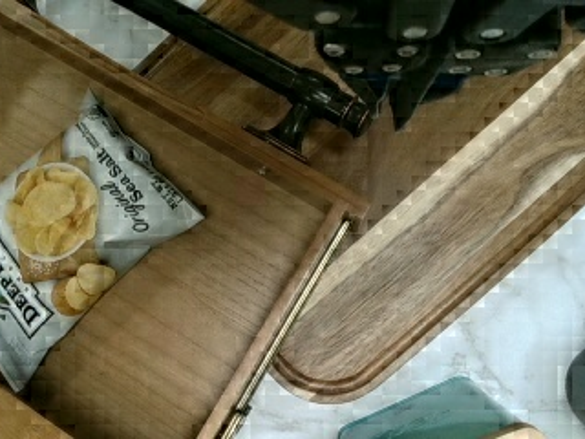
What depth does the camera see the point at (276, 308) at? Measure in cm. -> 36.2 cm
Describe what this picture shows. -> A silvery white bag of sea salt chips lies in a wooden drawer with a black bar handle, beside a wooden board or tray on a white marbled surface, with dark gripper parts at the top.
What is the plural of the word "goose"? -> The plural of "goose" is "geese".
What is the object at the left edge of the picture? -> A bag of potato chips
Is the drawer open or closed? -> The drawer is open.
